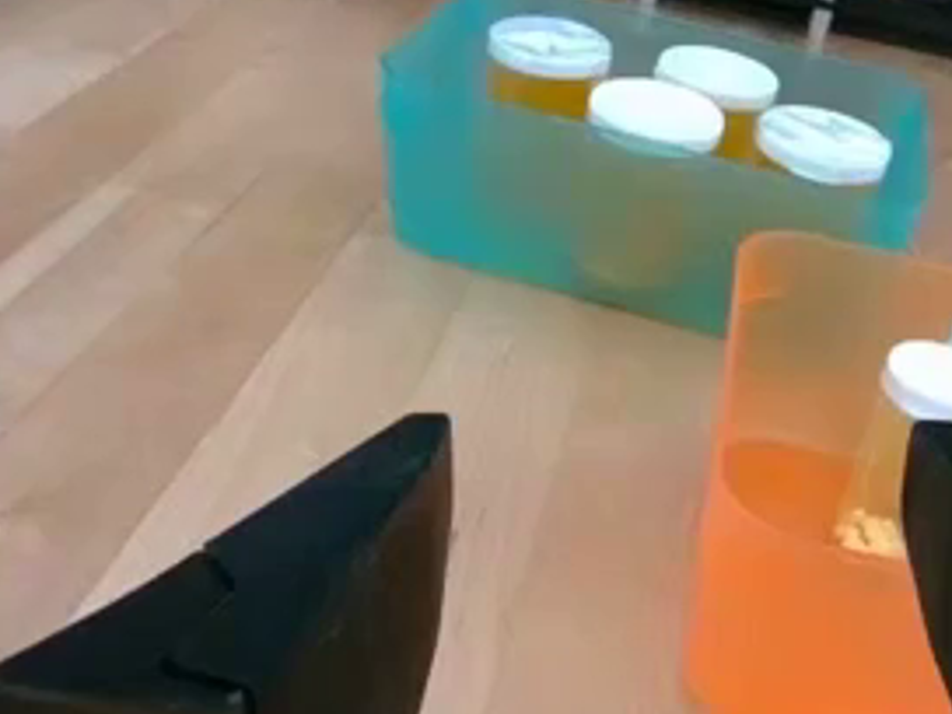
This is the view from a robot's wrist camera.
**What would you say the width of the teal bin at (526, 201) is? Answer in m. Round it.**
Approximately 0.18 meters

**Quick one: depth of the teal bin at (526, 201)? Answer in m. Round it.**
Approximately 0.38 meters

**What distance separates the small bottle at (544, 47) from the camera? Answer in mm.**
Approximately 408 millimeters

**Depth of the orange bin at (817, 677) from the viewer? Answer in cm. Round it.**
Approximately 24 centimeters

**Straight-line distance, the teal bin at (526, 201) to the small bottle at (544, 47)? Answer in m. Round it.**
Approximately 0.06 meters

